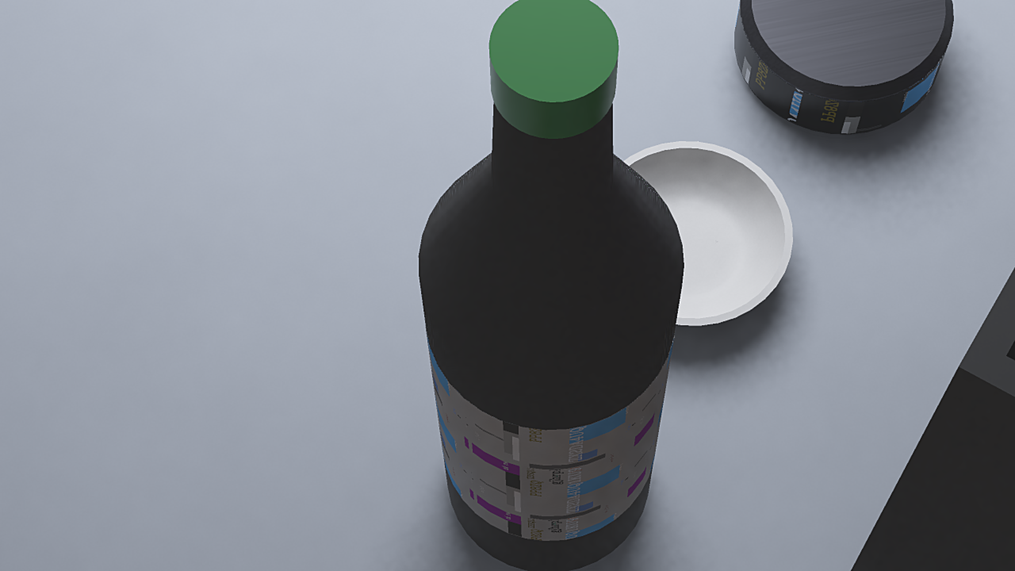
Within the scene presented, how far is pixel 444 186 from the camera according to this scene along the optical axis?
2.500 ft

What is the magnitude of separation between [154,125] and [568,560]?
0.25m

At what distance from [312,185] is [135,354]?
9.8 centimetres

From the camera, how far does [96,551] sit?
0.70m

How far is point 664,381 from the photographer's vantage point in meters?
0.59

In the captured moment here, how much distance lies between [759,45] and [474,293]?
10.87 inches

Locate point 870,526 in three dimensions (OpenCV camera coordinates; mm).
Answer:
(134, 89, 700)

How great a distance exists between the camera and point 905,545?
24.06 inches

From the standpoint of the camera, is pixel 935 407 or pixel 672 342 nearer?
pixel 672 342

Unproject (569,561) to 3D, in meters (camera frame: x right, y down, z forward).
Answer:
(0.022, 0.100, 0.684)

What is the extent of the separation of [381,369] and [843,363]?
0.581 feet

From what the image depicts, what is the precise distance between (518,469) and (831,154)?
0.24 meters

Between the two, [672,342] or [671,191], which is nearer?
[672,342]

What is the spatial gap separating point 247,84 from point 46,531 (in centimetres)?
20.2

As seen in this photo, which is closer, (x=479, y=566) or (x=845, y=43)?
(x=479, y=566)

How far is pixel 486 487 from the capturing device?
62.5 cm

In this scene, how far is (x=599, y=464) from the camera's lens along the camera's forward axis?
1.953 feet

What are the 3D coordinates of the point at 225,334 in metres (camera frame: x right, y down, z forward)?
(-0.109, 0.019, 0.736)

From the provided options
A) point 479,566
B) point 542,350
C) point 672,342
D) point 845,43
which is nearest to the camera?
point 542,350

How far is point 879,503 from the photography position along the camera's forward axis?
703 mm

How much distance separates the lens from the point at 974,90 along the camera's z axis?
77.7 centimetres

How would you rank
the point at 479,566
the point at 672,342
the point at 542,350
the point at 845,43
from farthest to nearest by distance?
the point at 845,43, the point at 479,566, the point at 672,342, the point at 542,350

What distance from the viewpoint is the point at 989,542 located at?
22.48 inches
